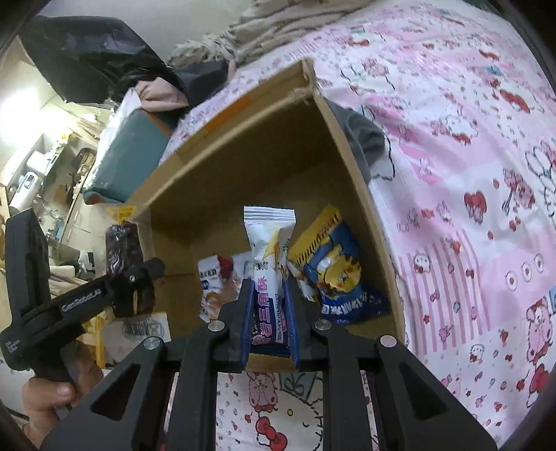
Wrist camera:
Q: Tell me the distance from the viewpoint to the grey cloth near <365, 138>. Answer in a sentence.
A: From the lens, the grey cloth near <365, 138> is about 0.215 m away.
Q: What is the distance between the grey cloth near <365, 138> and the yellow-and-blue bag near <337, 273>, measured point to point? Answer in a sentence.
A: The distance of the grey cloth near <365, 138> from the yellow-and-blue bag near <337, 273> is about 0.160 m.
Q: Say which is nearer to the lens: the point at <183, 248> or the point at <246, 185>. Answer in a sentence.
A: Between the point at <246, 185> and the point at <183, 248>, the nearer to the camera turns out to be the point at <246, 185>.
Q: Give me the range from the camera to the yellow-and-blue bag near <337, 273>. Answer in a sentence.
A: Along the camera's viewing axis, the yellow-and-blue bag near <337, 273> is 0.174 m out.
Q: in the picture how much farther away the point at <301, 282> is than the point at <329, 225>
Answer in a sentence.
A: The difference in camera distance, the point at <301, 282> minus the point at <329, 225>, is 0.030 m.
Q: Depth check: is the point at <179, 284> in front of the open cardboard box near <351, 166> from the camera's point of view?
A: no
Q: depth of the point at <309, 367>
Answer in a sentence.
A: The distance from the camera to the point at <309, 367> comes out to 0.064 m.
